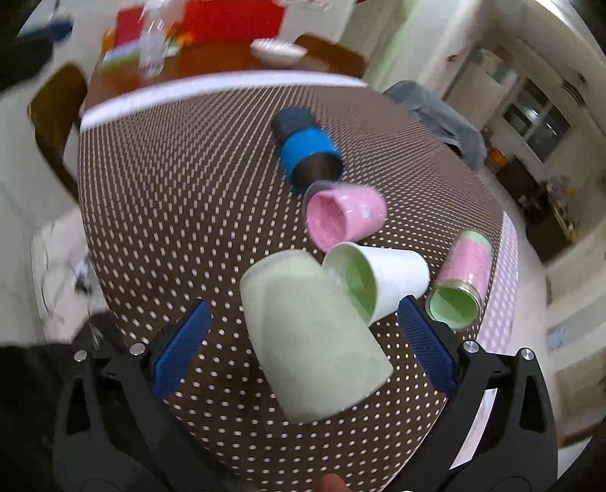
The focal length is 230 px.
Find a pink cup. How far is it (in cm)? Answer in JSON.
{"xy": [344, 212], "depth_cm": 20.3}
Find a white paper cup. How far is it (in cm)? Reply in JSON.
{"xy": [375, 277], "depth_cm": 15.7}
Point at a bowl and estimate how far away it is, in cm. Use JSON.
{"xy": [272, 52], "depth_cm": 50.2}
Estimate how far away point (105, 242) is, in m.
0.165
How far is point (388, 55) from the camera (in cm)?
167.3
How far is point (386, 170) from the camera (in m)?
0.372
